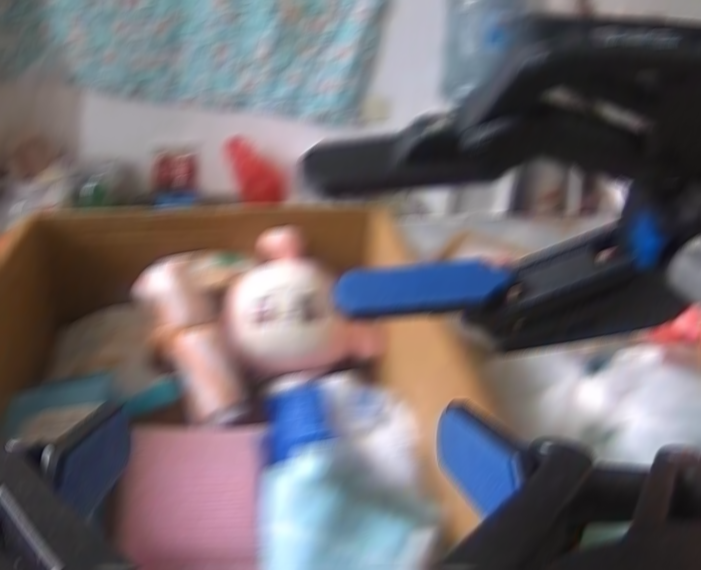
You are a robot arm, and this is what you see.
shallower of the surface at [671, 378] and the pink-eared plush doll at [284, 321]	surface at [671, 378]
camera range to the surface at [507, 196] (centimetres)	191.0
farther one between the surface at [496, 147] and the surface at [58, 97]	surface at [58, 97]
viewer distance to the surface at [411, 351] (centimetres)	38.7
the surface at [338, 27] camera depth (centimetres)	176.3
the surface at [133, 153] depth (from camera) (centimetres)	183.8
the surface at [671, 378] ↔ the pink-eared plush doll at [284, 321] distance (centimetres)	26.9
